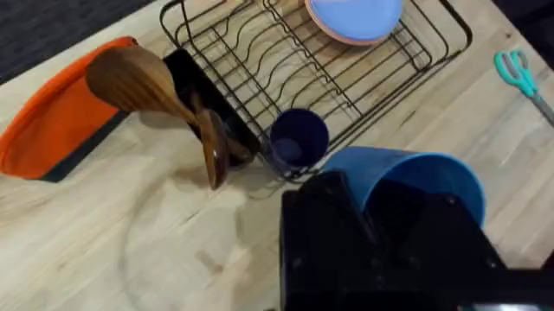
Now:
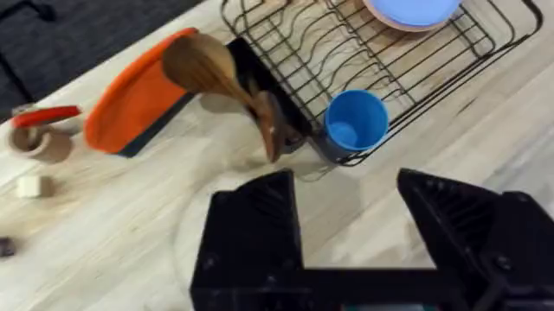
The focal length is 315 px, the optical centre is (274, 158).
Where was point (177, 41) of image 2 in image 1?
[103, 54]
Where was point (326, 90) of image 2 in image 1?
[275, 103]
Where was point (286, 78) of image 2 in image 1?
[233, 91]
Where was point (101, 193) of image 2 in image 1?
[21, 226]
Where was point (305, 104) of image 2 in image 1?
[254, 118]
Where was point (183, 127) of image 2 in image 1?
[120, 145]
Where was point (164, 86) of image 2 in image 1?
[95, 101]
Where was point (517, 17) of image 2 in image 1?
[450, 34]
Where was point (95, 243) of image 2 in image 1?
[13, 285]
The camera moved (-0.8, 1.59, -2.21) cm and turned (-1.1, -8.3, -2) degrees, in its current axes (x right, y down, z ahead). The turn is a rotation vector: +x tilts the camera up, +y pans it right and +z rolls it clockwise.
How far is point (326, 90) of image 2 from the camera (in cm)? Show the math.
Match in image 1: (275, 103)
Lens distortion: small
Without the rotation = (275, 103) rotated by (1.1, 8.3, 2) degrees = (323, 97)
Shift in y = 97 - 90 = 7 px, too small to triangulate
Depth ≈ 53.3 cm
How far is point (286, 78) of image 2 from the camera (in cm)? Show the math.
Match in image 1: (233, 91)
Lens distortion: small
Without the rotation = (233, 91) rotated by (1.1, 8.3, 2) degrees = (281, 85)
Shift in y = 85 - 78 = 7 px, too small to triangulate
Depth ≈ 53.1 cm
